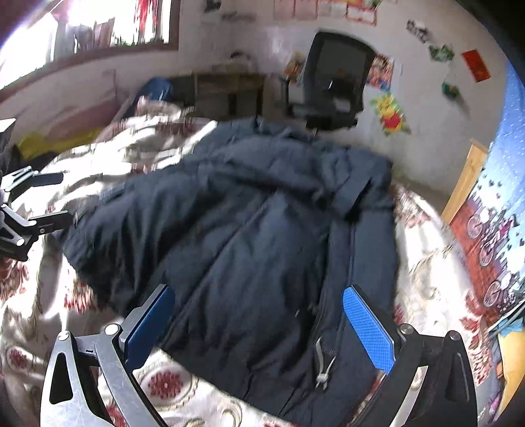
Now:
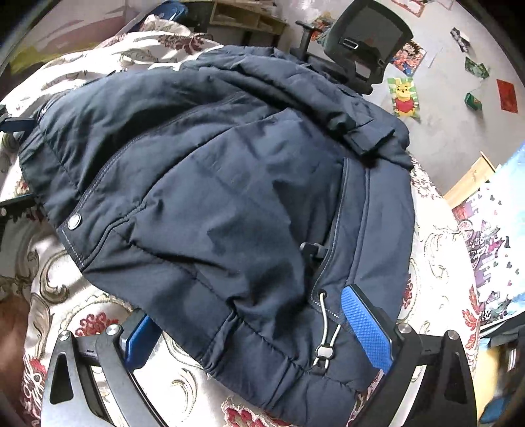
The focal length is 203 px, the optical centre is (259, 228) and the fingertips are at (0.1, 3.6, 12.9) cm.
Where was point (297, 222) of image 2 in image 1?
[291, 297]
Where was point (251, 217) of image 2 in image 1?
[257, 307]
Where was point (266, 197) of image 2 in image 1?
[266, 288]
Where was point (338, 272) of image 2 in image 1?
[331, 321]
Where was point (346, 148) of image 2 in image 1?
[331, 212]
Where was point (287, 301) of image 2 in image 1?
[290, 352]
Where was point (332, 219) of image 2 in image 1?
[322, 283]
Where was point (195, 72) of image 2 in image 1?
[197, 177]
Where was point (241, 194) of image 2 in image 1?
[249, 292]
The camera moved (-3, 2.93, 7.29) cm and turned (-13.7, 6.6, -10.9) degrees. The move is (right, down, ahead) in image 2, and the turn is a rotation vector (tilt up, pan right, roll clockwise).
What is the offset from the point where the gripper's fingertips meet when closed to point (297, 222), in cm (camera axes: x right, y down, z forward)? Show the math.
Same point in image 1: (291, 297)
Lens distortion: small
Corrected for the turn = (291, 297) rotated by (13.7, -6.6, 10.9) degrees = (258, 248)
Parallax in x = 258 - 297 = -39 px
Pixels from centre = 258 - 259 = -1 px
Depth = (focal length · move right - pixels from centre · move ahead) / parallax = (203 · (-3) - (-1) · 7.29) / (-39) = (-609 - (-7.29)) / (-39) = -601.71 / (-39) = 15.4 cm
Right of the camera = (x - centre x) · depth / focal length = (297 - 259) · 15.4 / 203 = 2.9 cm
Down from the camera = (y - centre y) · depth / focal length = (222 - 228) · 15.4 / 203 = -0.5 cm
Offset = (right, down, depth) - fingertips = (2.9, -0.5, 15.4) - (0.1, 3.6, 12.9) = (2.8, -4.1, 2.5) cm
Would closing now pinch that exact spot? no
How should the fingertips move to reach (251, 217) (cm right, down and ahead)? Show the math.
Same point in image 1: (257, 307)
Lens distortion: too large to triangulate
Depth ≈ 14.0 cm
Right of the camera = (x - centre x) · depth / focal length = (251 - 259) · 14.0 / 203 = -0.6 cm
Down from the camera = (y - centre y) · depth / focal length = (217 - 228) · 14.0 / 203 = -0.8 cm
Offset = (right, down, depth) - fingertips = (-0.6, -0.8, 14.0) - (0.1, 3.6, 12.9) = (-0.7, -4.4, 1.1) cm
Would closing now pinch that exact spot? no
